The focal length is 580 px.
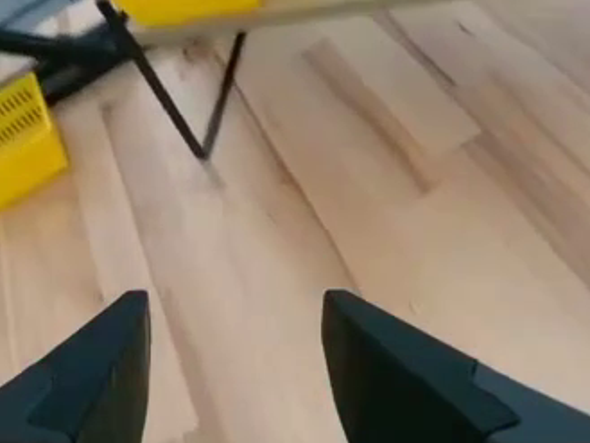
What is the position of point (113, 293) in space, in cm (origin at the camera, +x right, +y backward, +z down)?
(-14.9, -46.1, 5.9)

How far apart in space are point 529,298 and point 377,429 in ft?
1.043

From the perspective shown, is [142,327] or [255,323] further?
[255,323]

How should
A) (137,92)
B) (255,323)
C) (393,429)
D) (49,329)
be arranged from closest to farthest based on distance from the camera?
(393,429), (255,323), (49,329), (137,92)

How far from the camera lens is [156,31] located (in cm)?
38.6

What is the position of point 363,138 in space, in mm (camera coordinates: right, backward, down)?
(52, -480, -66)

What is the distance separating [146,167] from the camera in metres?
0.529

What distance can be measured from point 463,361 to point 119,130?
538 mm

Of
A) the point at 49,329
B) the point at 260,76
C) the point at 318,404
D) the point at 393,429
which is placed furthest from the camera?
the point at 260,76

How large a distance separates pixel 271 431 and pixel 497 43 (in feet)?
1.147

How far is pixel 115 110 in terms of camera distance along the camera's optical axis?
23.15 inches

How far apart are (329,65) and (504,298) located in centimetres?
26.2

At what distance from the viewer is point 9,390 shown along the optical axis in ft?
0.204

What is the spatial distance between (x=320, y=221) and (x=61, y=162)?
275 millimetres

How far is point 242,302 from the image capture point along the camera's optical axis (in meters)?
0.428

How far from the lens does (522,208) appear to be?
16.30 inches

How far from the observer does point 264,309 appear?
419 millimetres

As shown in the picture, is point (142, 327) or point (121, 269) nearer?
point (142, 327)

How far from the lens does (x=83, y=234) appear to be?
1.658ft

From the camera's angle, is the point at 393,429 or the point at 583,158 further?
the point at 583,158

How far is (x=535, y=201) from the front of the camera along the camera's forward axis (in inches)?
16.32

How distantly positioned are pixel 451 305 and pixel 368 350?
31.3 centimetres

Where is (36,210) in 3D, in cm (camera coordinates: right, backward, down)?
(-25.4, -53.8, -1.0)
